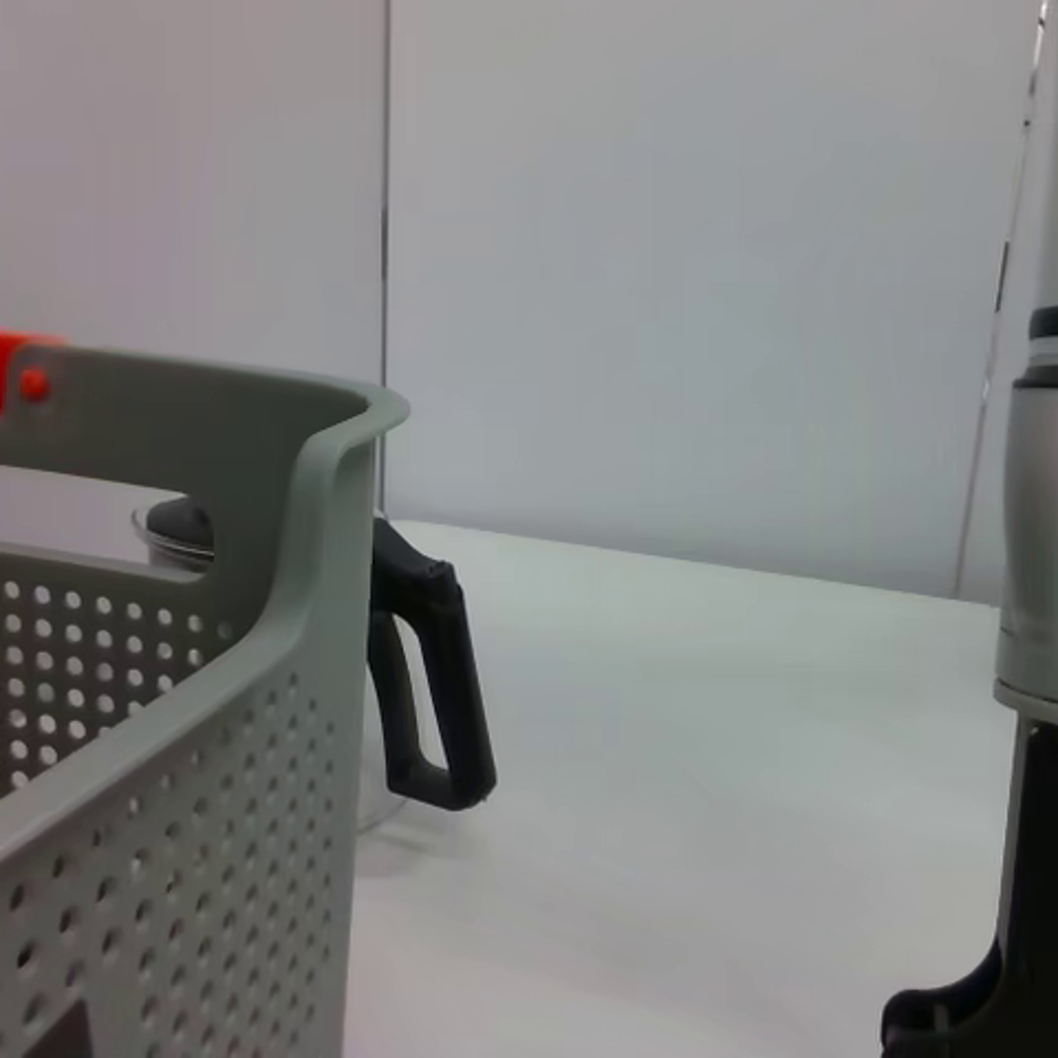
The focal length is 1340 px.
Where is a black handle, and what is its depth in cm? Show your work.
Pixel: (413, 585)
Endpoints: (403, 539), (447, 811)
Size in pixels = sqrt((447 - 403)**2 + (811 - 539)**2) = 276 px
Actual size ~ 10.1 cm
Distance = focal length * actual size / size in pixels = 1340 * 10.1 / 276 = 49.0 cm
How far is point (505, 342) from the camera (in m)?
0.869
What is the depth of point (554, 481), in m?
0.891
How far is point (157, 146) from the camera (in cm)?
65.5
